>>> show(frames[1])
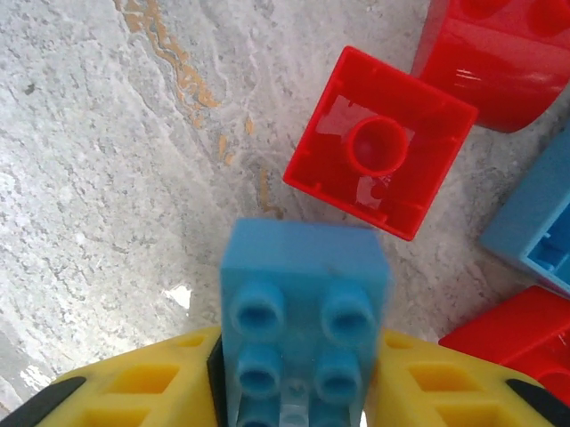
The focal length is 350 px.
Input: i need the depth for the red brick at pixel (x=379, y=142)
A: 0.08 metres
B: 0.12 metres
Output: A
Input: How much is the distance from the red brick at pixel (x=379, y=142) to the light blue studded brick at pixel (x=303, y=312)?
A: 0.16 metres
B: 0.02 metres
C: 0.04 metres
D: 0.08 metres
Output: C
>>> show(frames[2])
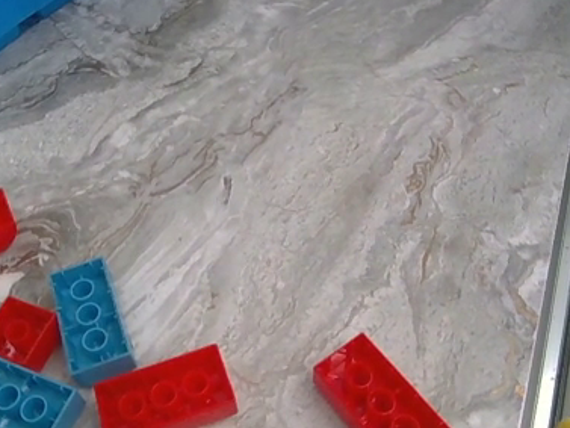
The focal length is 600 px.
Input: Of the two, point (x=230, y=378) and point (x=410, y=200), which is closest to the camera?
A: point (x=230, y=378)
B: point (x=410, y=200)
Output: A
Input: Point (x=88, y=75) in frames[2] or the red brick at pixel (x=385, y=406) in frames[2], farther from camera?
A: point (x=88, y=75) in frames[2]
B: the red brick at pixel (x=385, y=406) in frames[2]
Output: A
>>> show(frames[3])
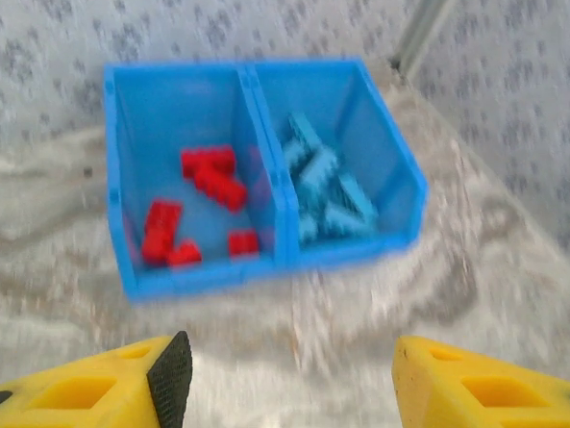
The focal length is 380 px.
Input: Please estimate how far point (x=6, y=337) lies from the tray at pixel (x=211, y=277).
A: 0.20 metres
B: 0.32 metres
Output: A
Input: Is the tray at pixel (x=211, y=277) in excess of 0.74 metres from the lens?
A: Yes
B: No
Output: B
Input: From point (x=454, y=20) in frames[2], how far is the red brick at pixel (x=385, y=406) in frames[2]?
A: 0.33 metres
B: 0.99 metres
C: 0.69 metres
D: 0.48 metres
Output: A
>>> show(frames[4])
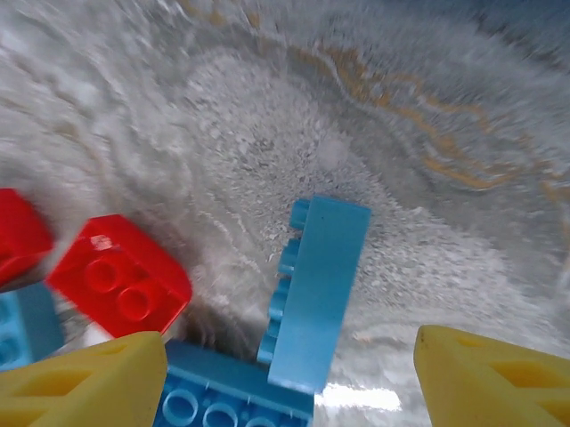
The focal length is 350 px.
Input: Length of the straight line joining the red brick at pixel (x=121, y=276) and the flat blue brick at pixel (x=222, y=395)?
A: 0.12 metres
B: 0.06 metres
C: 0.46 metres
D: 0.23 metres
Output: B
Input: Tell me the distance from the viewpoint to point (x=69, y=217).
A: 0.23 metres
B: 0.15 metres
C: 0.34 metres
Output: B
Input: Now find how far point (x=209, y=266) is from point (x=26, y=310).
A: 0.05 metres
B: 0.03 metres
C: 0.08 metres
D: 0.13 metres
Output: C
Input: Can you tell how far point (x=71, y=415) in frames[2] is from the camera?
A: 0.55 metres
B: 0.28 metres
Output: B
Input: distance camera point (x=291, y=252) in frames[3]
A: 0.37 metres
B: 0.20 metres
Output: A
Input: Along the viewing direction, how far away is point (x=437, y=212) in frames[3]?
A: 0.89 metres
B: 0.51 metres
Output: B
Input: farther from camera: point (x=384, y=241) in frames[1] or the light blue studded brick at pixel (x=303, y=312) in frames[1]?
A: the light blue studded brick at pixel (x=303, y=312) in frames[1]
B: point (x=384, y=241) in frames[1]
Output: B
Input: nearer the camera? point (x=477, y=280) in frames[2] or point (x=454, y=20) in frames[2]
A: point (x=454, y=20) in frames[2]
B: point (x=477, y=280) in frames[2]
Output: B
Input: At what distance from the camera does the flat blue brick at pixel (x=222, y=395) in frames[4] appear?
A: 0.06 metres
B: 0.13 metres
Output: B
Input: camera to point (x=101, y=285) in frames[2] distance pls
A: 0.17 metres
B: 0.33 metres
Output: B
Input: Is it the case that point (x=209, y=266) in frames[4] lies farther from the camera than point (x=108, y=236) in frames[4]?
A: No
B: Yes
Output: B
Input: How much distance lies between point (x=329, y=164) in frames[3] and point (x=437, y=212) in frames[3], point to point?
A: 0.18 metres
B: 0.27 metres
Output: A
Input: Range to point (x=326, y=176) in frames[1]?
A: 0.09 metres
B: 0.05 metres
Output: A
